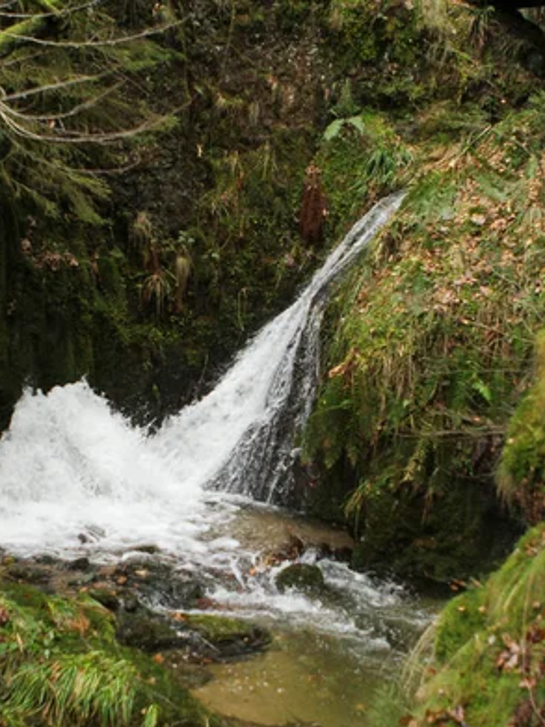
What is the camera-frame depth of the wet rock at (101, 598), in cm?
720.1
